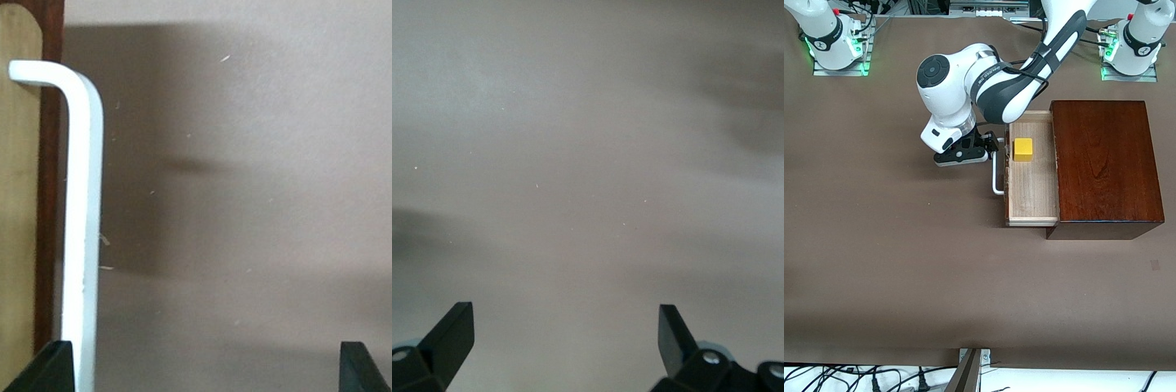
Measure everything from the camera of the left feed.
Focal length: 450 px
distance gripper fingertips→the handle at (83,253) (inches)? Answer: roughly 2.3 in
